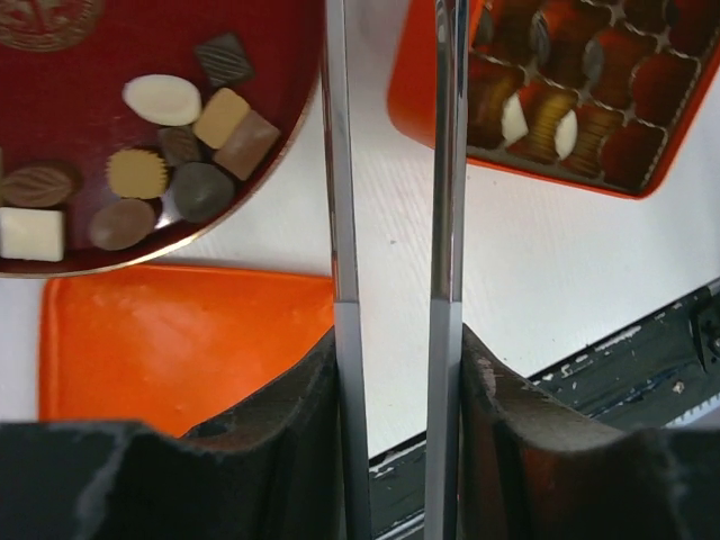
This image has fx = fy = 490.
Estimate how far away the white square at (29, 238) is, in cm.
26.5
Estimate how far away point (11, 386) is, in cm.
28.9
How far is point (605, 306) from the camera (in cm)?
40.7
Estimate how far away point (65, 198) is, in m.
0.262
